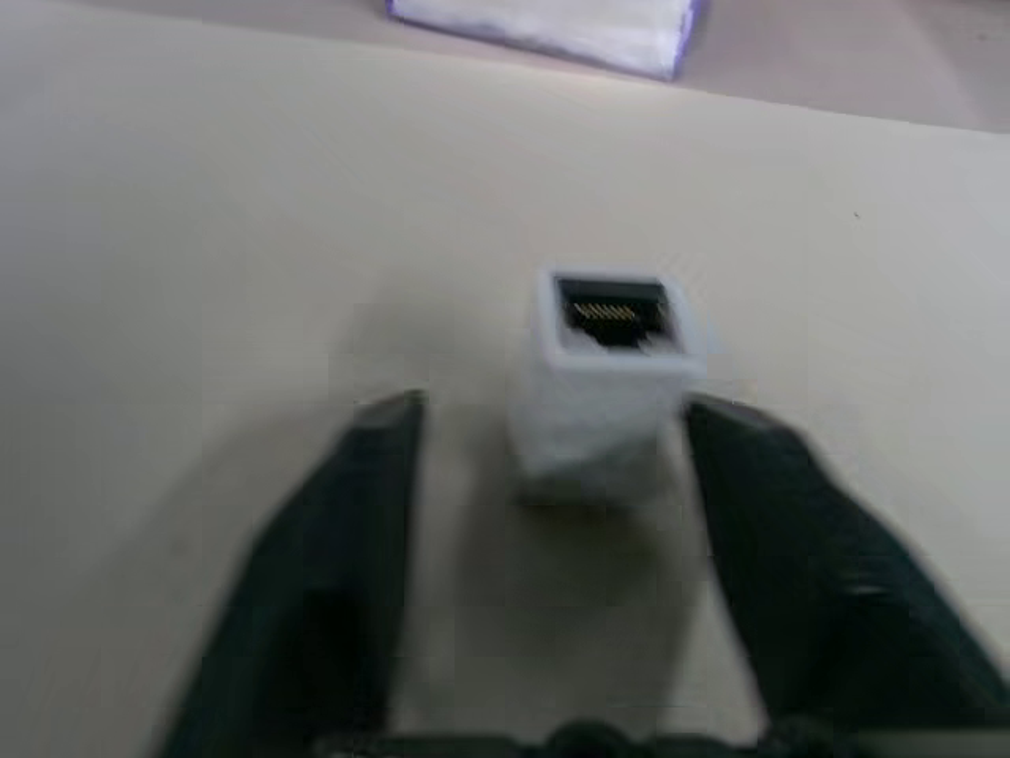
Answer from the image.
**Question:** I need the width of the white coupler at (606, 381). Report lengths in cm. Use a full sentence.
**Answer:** Side to side, the width of the white coupler at (606, 381) is about 2.4cm.

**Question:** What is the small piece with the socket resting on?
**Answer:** It is resting on a pale, flat surface.

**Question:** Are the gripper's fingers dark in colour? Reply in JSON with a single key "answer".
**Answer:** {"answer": "yes"}

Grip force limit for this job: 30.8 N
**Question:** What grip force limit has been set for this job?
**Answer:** 30.8 N

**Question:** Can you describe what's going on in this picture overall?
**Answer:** Two dark gripper fingers reach in from the bottom towards a small white block with an open socket and gold-coloured contacts. It sits on a plain, pale surface, and part of a white object with purple edges shows at the top. The view is somewhat blurry.

